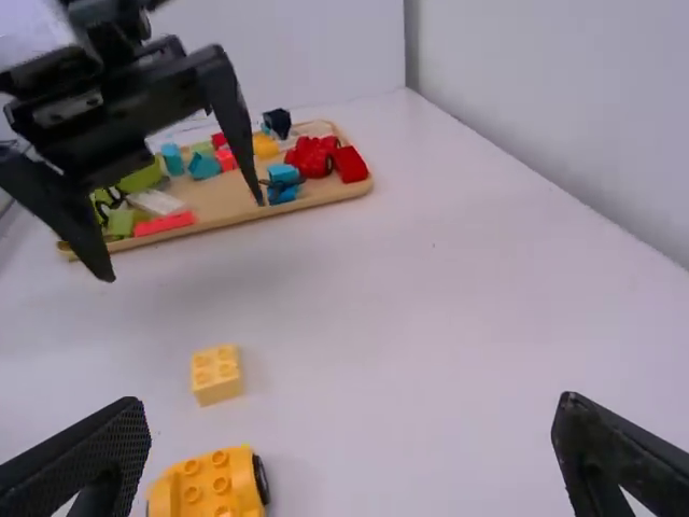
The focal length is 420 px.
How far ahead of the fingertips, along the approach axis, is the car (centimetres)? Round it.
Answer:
8cm
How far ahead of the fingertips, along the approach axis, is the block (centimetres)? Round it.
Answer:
16cm
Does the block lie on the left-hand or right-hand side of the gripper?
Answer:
Left
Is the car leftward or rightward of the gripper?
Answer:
Left
